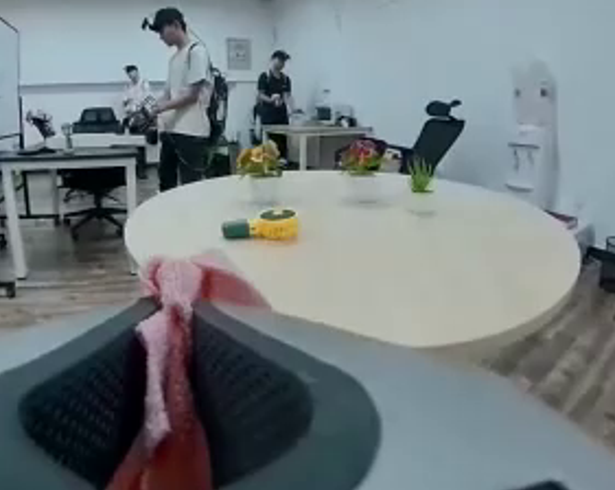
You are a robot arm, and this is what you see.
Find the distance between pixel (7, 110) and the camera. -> 167.6 cm
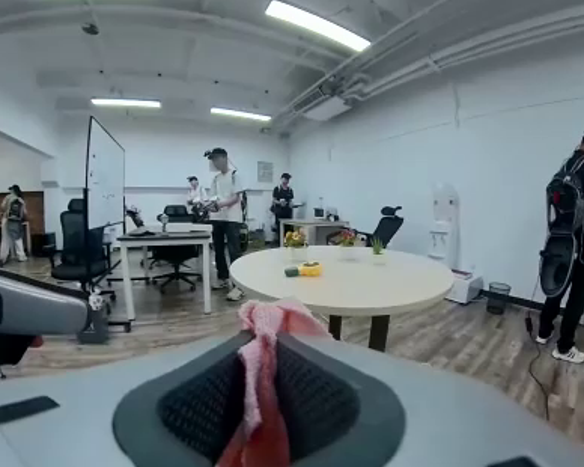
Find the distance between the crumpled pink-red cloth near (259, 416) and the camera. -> 9.4 cm
